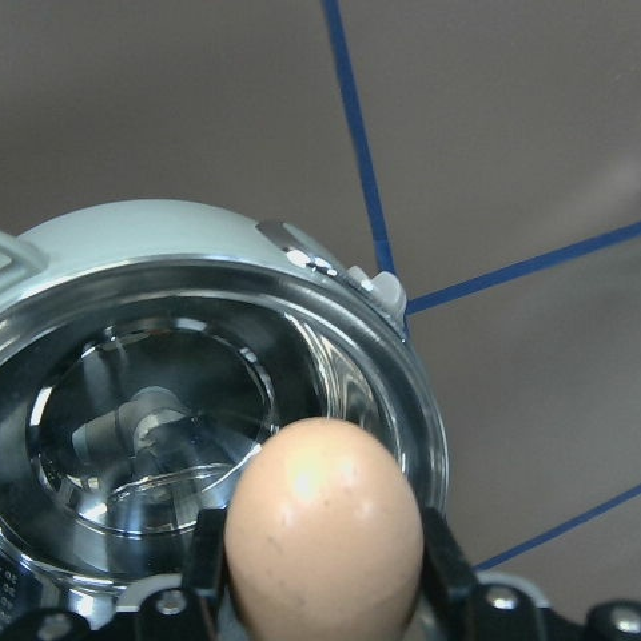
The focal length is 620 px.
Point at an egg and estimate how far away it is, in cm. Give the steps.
Position in the image: (323, 533)
Opposite edges: (226, 529), (421, 529)
Apparent span = 421 − 226 = 195 px
Physical span ≈ 4.5 cm
Distance = focal length × physical span / apparent span = 620 × 4.5 / 195 = 14.3 cm
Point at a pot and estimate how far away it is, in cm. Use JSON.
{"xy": [86, 397], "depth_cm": 31.8}
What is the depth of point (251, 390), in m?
0.341
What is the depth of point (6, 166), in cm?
31.4
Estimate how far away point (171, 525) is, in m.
0.353
